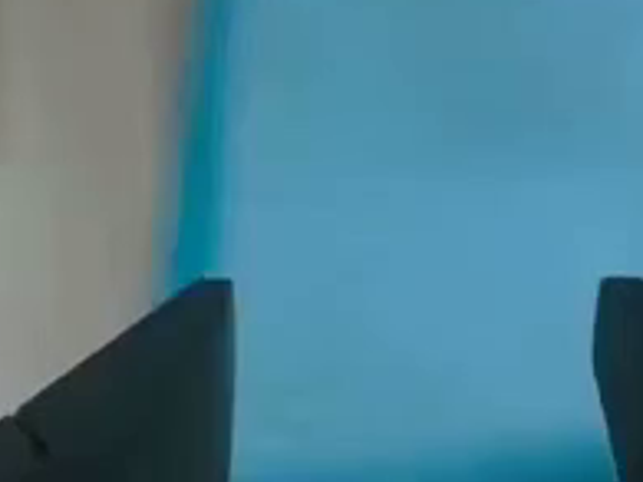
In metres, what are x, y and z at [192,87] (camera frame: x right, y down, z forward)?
(-0.033, -0.039, 0.270)

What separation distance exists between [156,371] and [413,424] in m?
0.148

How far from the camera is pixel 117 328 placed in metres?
0.243

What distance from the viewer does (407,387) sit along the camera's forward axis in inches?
8.98

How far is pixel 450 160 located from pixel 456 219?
15 millimetres

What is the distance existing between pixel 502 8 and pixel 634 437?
18.8cm

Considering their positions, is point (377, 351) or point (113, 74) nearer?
point (377, 351)

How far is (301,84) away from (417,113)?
3.0cm

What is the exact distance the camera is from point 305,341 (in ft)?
0.767

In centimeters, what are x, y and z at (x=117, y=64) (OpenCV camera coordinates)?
(-5.3, -4.6, 27.6)

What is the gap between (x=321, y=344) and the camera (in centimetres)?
23.3

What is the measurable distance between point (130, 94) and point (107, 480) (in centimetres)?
21.4

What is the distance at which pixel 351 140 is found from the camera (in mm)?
256

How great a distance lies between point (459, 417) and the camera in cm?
22.5

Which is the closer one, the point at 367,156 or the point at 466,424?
the point at 466,424

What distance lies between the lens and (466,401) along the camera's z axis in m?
0.226

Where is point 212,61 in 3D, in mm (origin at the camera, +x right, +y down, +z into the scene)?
(-28, -46, 271)

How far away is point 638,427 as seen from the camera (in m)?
0.098

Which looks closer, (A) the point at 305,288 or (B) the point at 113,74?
(A) the point at 305,288

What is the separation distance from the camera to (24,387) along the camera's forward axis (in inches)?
9.38
